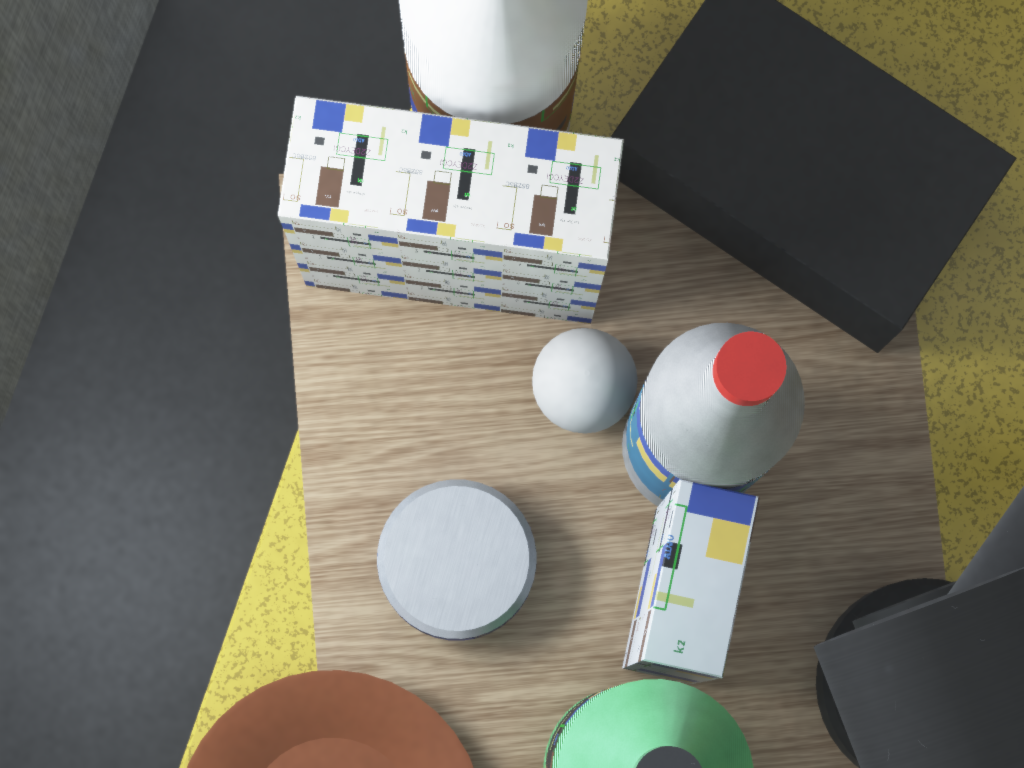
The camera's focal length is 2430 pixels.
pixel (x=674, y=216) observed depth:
4 feet.
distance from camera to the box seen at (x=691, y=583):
4 feet.
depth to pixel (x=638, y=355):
4 feet.
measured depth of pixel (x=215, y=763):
4 feet.
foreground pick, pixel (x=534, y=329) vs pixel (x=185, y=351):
Pixel (x=534, y=329).
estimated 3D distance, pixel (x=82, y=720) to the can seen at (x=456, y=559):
3 feet.
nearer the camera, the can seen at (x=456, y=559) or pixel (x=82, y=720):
The can seen at (x=456, y=559).
